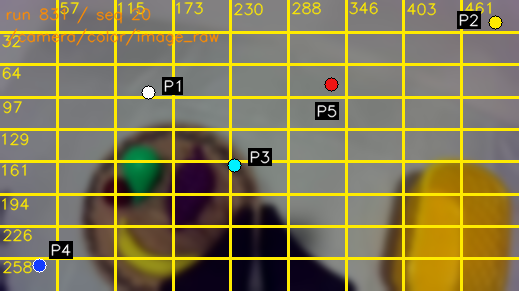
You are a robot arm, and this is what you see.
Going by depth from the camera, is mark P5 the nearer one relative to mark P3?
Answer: No
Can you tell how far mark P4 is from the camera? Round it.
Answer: Around 39cm
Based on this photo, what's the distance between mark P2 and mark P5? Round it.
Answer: Around 34cm
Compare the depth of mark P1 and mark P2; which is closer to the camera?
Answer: Mark P2
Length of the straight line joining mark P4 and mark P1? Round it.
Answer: Around 39cm
